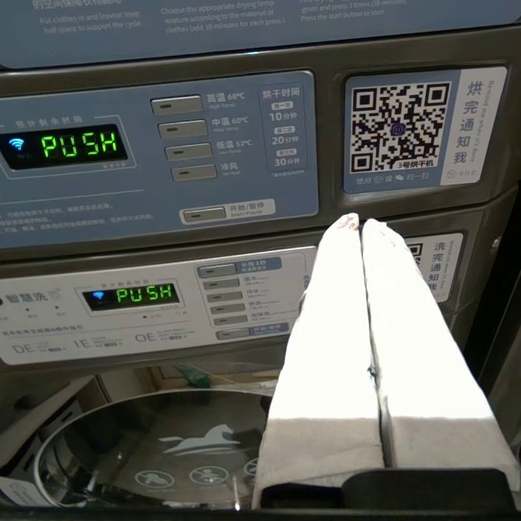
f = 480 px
Query: Measure the width of the QR code sticker @ (398, 111) from the image.
Result: 6.4 cm
